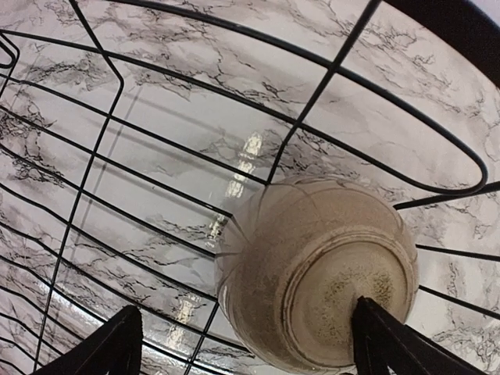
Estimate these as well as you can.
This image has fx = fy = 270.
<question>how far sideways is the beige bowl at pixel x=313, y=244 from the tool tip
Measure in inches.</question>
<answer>That's 1.0 inches right.</answer>
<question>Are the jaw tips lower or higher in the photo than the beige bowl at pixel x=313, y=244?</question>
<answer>The jaw tips are lower in the photo.</answer>
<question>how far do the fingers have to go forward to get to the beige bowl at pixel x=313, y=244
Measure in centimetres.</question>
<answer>It's 1.4 centimetres.</answer>
